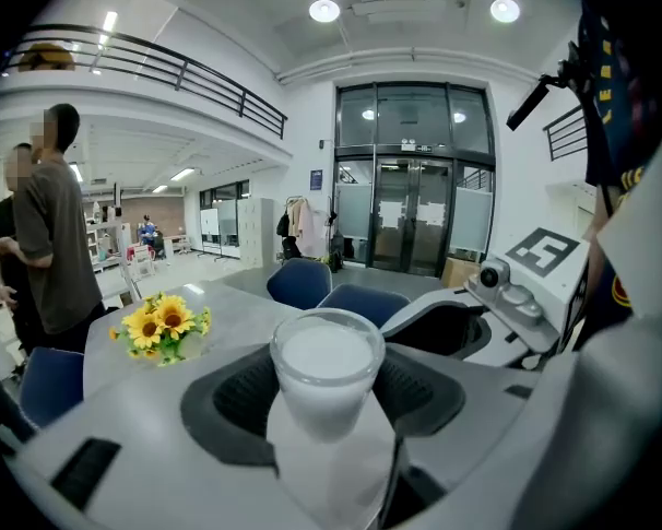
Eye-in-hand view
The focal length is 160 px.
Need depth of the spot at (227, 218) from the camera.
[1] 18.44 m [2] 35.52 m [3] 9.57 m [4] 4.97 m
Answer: [4]
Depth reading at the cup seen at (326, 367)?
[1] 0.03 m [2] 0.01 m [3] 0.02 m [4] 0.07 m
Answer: [4]
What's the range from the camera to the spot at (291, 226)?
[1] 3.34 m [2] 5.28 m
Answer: [1]
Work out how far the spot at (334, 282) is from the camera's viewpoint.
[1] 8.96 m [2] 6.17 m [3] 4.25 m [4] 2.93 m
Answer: [4]
